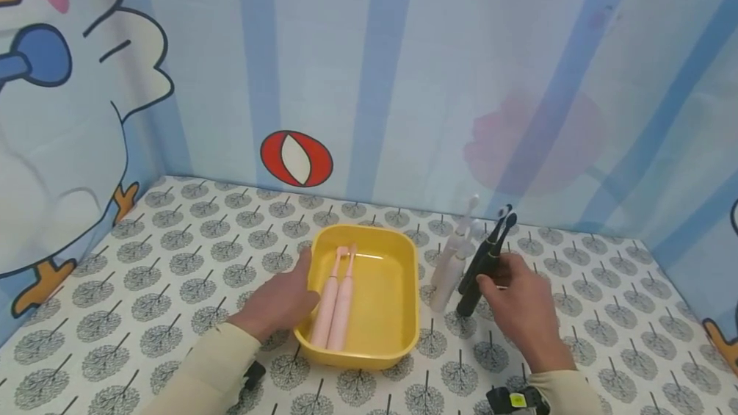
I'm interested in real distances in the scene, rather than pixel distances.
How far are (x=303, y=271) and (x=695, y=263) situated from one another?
0.69m

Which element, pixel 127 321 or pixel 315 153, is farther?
pixel 315 153

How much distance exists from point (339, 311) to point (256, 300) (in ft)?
0.46

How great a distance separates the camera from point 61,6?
0.46m

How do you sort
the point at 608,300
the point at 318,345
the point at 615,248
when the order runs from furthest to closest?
the point at 615,248, the point at 608,300, the point at 318,345

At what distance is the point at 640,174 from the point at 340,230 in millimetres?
548

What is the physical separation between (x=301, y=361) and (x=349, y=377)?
6.8 cm

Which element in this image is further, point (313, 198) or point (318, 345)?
point (313, 198)

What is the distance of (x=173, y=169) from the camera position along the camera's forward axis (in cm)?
75.4

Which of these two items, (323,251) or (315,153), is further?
(315,153)

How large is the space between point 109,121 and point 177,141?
0.434 ft

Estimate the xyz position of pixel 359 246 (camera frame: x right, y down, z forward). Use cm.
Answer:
(-1.7, 7.4, 64.5)

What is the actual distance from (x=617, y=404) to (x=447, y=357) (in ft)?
0.76

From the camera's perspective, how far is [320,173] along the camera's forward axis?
74.1cm

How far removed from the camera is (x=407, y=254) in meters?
0.61

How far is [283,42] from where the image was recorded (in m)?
0.57

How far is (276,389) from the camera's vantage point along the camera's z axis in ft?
1.54

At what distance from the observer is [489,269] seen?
51.5cm

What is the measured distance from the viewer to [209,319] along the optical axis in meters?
0.53

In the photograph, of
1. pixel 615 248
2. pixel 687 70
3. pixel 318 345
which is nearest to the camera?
pixel 318 345

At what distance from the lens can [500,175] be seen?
0.71m

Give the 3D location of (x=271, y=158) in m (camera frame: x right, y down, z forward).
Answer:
(-0.190, -0.105, 0.733)

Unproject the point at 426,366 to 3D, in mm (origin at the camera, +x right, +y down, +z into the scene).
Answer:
(78, 238, 517)
